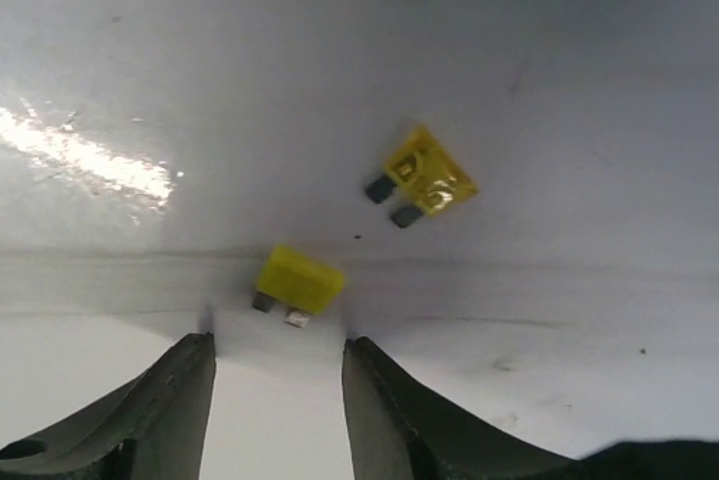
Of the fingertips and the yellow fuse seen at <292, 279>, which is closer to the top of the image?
the yellow fuse seen at <292, 279>
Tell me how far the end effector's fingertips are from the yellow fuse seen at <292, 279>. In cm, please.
approximately 2.2 cm
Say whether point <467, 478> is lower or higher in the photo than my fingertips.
lower
